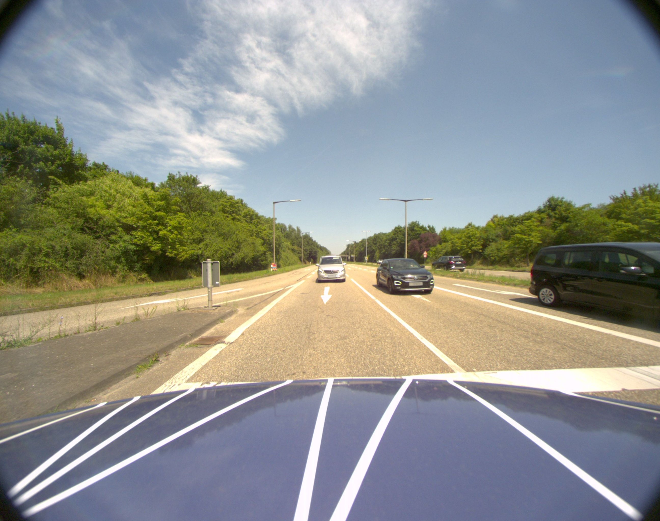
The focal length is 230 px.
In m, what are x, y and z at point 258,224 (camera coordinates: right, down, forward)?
(-11.23, -6.00, 35.74)

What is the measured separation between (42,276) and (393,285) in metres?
19.3

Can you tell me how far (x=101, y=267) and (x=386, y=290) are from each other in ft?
62.3

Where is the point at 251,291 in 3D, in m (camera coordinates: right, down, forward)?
(-4.35, 1.56, 12.71)

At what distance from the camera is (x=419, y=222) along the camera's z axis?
2831 inches

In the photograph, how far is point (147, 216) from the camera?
16.5 m

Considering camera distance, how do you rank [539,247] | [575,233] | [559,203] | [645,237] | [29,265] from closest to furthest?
[29,265]
[645,237]
[575,233]
[539,247]
[559,203]

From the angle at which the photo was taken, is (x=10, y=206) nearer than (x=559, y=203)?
Yes

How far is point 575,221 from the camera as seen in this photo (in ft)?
86.8

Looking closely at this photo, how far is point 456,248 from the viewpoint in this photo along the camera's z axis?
44.5 meters

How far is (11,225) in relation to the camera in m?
13.6

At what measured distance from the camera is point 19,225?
13.6 m

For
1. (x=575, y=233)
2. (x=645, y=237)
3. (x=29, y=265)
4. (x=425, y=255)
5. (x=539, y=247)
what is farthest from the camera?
(x=425, y=255)

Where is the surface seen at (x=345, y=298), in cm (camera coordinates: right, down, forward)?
(61, 151, 998)

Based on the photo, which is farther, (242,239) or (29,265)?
(242,239)

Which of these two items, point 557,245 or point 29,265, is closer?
point 29,265

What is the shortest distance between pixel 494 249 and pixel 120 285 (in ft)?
145

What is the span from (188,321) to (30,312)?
6.63 m

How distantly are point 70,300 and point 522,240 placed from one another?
39.9 m

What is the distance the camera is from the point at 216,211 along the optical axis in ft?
83.0

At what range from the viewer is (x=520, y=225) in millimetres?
35412

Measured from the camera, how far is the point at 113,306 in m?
9.06

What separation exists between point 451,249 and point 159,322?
169 feet
